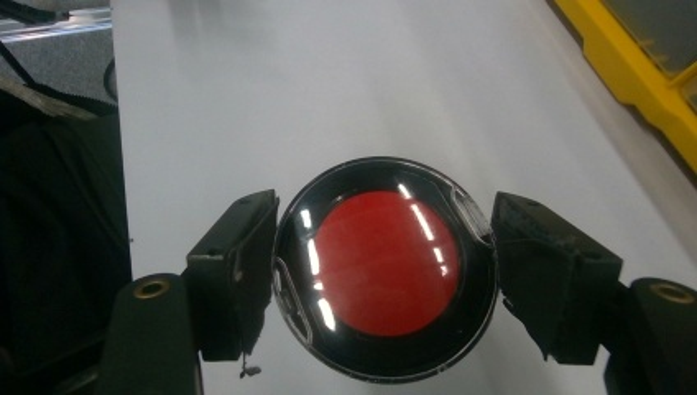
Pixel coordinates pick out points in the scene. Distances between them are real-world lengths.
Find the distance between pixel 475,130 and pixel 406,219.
18.5 centimeters.
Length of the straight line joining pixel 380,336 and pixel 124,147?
22.4 centimeters.
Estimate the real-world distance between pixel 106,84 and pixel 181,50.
98.2 centimeters.
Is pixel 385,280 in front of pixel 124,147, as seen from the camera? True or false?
True.
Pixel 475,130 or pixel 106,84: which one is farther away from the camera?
Pixel 106,84.
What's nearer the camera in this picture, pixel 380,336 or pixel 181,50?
Pixel 380,336.
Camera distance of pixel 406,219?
8.5 centimeters.
